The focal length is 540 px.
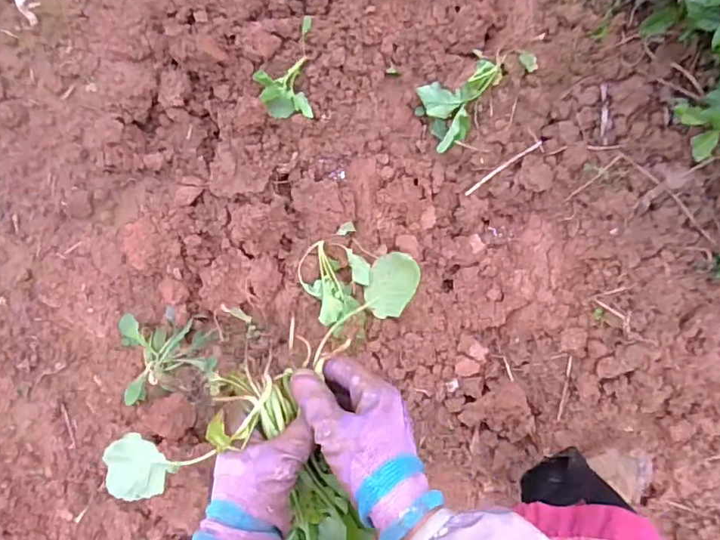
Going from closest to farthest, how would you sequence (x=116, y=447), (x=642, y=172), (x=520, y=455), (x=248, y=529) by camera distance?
1. (x=248, y=529)
2. (x=116, y=447)
3. (x=642, y=172)
4. (x=520, y=455)

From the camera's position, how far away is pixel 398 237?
3.345 feet

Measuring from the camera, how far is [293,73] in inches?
40.78

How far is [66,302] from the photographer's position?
3.642 ft

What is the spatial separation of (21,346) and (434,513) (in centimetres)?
105.3

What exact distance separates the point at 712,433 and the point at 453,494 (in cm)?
48.5

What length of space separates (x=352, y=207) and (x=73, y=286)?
23.79 inches

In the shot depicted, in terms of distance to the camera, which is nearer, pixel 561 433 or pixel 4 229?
pixel 561 433

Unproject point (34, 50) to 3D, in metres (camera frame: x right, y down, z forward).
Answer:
(-0.671, -0.453, 1.107)

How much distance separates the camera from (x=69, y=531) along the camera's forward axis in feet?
3.587

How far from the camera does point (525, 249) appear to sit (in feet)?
3.471

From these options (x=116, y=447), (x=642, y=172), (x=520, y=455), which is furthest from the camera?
(x=520, y=455)

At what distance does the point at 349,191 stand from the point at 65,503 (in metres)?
0.866

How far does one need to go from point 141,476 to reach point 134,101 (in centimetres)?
81.5

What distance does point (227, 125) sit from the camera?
1.064m

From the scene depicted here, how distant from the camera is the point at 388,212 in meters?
1.037

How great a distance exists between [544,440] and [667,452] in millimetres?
209

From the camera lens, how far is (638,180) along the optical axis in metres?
0.950

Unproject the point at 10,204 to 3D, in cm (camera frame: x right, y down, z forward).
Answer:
(-72.4, -13.6, 111.1)

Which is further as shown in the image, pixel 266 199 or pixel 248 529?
pixel 266 199

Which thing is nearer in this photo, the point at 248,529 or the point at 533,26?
the point at 248,529

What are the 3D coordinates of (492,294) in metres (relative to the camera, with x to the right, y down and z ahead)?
(0.260, 0.049, 1.055)

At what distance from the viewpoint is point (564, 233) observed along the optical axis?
1011 millimetres
